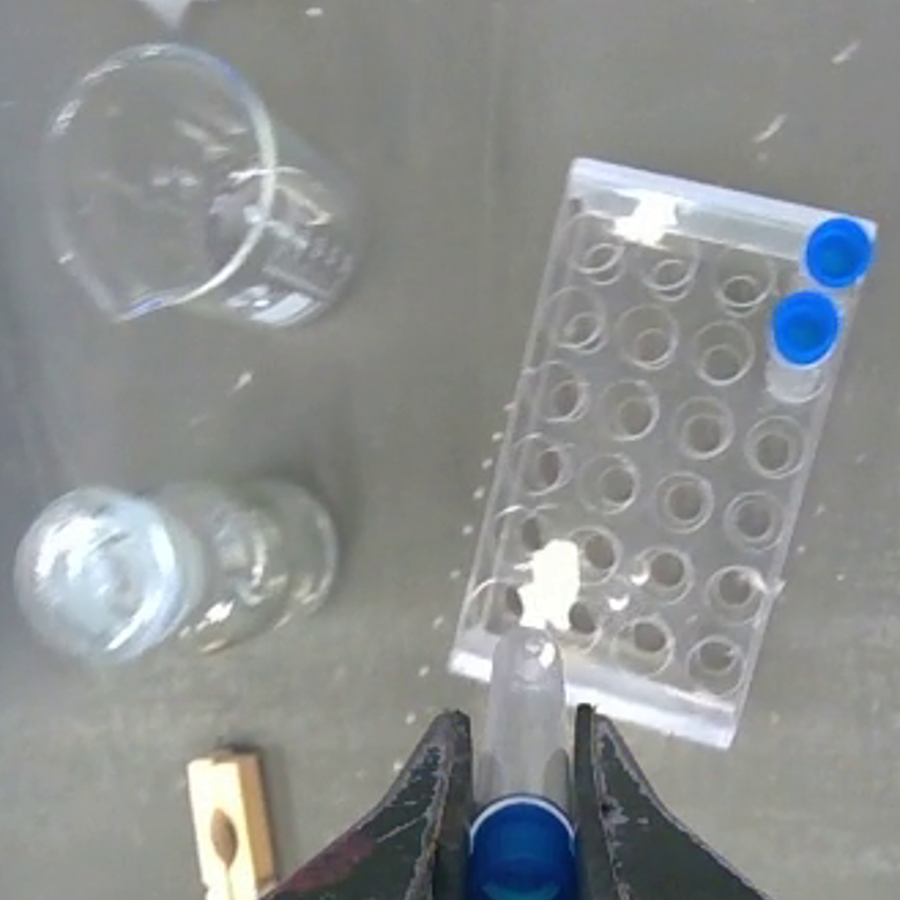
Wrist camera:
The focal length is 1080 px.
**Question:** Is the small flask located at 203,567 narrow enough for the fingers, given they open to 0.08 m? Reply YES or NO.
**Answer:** YES.

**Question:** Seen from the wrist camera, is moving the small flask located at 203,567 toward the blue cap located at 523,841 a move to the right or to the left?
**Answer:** Right.

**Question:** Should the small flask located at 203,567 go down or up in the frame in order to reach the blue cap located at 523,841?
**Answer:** Down.

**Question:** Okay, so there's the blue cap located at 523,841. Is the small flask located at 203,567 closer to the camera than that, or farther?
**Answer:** Farther.

